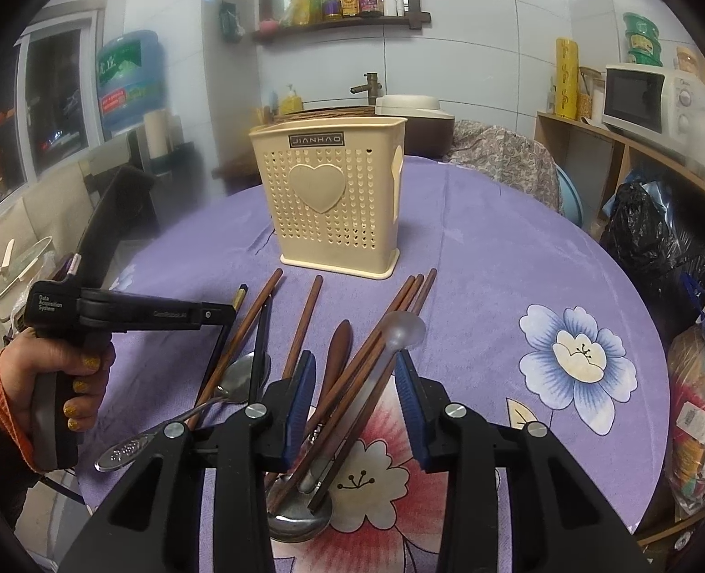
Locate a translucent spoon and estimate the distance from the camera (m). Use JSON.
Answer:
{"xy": [403, 332], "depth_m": 0.212}

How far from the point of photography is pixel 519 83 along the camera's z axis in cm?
80.2

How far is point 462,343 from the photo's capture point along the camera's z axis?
0.702 ft

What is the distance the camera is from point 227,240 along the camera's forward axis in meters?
0.37

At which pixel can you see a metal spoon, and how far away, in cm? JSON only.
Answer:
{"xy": [239, 380], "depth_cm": 19.6}

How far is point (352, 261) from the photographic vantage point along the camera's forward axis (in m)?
0.29

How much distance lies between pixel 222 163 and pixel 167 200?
0.26m

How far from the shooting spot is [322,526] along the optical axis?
11.1 centimetres

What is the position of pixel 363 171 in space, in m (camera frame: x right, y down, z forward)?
(0.009, -0.094, 0.217)

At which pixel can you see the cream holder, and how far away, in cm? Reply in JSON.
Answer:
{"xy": [332, 198], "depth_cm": 24.3}

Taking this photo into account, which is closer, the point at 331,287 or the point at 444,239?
the point at 331,287

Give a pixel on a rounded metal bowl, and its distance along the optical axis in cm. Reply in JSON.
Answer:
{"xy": [300, 516], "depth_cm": 11.6}

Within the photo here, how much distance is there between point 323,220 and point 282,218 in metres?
0.05

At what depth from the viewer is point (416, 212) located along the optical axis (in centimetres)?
40.1

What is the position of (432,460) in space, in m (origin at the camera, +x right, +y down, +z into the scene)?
(0.021, 0.046, 0.062)

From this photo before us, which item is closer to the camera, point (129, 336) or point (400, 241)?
point (129, 336)

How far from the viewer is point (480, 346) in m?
0.21

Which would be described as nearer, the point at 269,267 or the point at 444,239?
the point at 269,267

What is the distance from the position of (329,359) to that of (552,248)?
1.073 feet

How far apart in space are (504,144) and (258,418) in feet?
2.77

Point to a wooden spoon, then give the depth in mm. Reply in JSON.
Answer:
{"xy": [340, 343], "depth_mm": 212}

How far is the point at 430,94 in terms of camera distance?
950 millimetres
